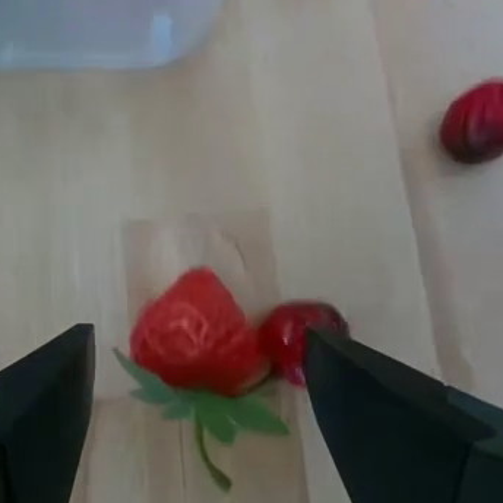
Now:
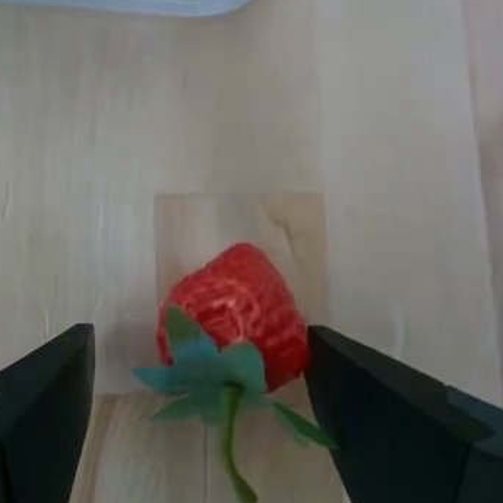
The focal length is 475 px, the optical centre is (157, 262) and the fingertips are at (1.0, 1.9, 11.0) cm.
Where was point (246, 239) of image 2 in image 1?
[200, 258]
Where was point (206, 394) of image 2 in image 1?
[176, 402]
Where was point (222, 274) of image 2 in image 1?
[178, 298]
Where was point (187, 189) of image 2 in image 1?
[149, 215]
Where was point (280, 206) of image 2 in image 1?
[230, 224]
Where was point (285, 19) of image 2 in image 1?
[225, 63]
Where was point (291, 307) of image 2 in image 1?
[238, 318]
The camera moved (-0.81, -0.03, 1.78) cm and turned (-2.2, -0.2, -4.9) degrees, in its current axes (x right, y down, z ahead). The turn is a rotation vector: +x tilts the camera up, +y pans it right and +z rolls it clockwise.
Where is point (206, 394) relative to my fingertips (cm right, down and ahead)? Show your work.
Match in image 1: (176, 402)
Lens distortion: small
Corrected for the turn = (176, 402) rotated by (2.2, 0.2, 4.9) degrees = (166, 384)
Shift in x = 166 − 206 = -40 px
Pixels from centre = 166 − 157 = 9 px
Depth = (focal length × move right − pixels from centre × move ahead) / shift = (475 × (-0.81) − 9 × 1.78) / (-40) = (-384.75 − 16.02) / (-40) = -400.77 / (-40) = 10.0 cm
Right of the camera = (x − centre x) × depth / focal length = (206 − 157) × 10.0 / 475 = 1.0 cm
Down from the camera = (y − centre y) × depth / focal length = (394 − 262) × 10.0 / 475 = 2.8 cm
From the fingertips = (right, down, depth) − fingertips = (1.0, 2.8, 10.0) − (1.0, 1.9, 11.0) = (0.0, 0.9, -1.0) cm
Would the fingertips close on that exact spot? yes
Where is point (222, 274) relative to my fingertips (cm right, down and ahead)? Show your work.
Match in image 1: (178, 298)
Lens distortion: small
Corrected for the turn = (178, 298) rotated by (2.2, 0.2, 4.9) degrees = (177, 281)
Shift in x = 177 − 222 = -45 px
Pixels from centre = 177 − 157 = 20 px
Depth = (focal length × move right − pixels from centre × move ahead) / shift = (475 × (-0.81) − 20 × 1.78) / (-45) = (-384.75 − 35.6) / (-45) = -420.35 / (-45) = 9.3 cm
Right of the camera = (x − centre x) × depth / focal length = (222 − 157) × 9.3 / 475 = 1.3 cm
Down from the camera = (y − centre y) × depth / focal length = (274 − 262) × 9.3 / 475 = 0.2 cm
From the fingertips = (right, down, depth) − fingertips = (1.3, 0.2, 9.3) − (1.0, 1.9, 11.0) = (0.3, -1.7, -1.7) cm
Would the fingertips close on that exact spot? no
